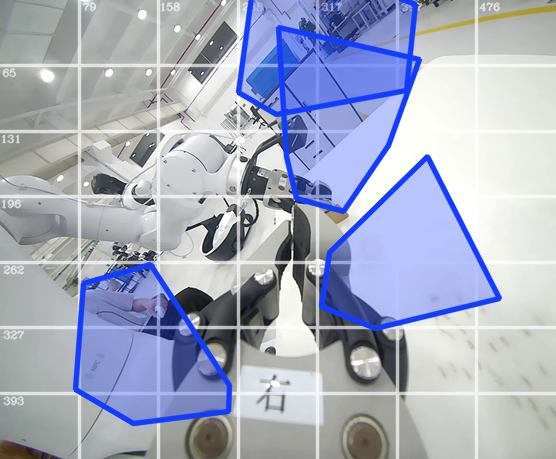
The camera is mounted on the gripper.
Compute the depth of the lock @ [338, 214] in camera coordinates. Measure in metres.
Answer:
About 0.38 metres
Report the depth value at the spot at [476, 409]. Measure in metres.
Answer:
About 0.13 metres
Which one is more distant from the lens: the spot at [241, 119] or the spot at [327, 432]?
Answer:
The spot at [241, 119]
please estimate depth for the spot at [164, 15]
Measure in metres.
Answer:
About 3.78 metres
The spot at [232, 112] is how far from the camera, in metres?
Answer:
About 5.16 metres
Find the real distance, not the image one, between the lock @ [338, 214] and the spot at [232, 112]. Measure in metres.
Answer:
About 5.59 metres
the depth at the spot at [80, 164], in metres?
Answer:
About 3.86 metres
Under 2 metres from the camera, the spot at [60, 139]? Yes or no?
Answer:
No
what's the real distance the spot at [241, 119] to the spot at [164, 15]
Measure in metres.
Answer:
About 2.43 metres
